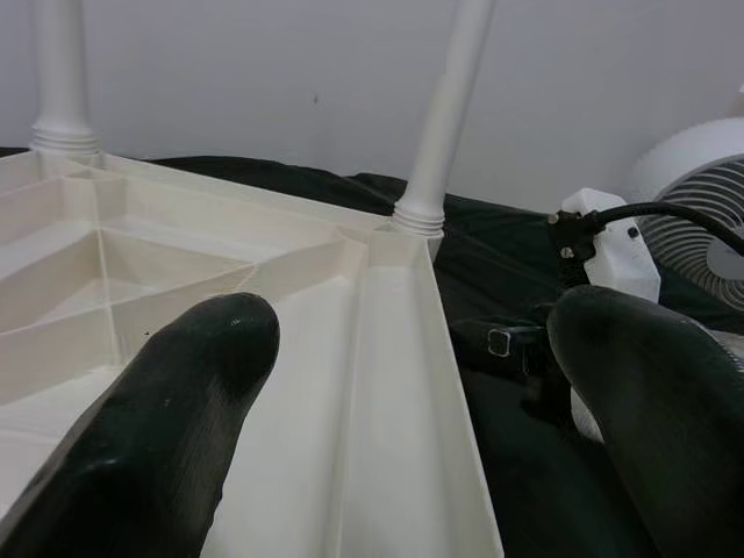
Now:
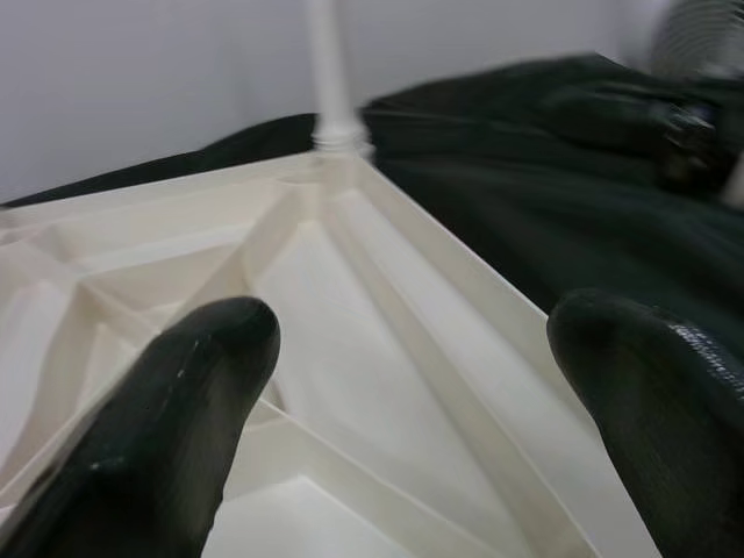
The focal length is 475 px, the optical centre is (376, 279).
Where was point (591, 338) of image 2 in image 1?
on the gripper
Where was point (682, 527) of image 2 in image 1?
on the gripper
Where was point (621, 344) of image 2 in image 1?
on the gripper
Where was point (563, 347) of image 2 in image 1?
on the gripper
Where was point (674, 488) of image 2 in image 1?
on the gripper
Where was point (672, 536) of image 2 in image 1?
on the gripper
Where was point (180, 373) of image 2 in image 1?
on the gripper
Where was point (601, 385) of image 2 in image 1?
on the gripper
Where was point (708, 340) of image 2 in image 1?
on the gripper
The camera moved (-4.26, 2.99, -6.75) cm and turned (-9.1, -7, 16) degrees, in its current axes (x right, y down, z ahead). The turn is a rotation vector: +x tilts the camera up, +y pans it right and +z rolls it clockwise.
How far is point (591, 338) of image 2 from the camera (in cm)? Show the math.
Same point in image 1: it moves with the camera, so can't triangulate
Depth: about 8.9 cm
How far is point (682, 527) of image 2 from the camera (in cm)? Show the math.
Same point in image 1: it moves with the camera, so can't triangulate
Depth: about 6.8 cm
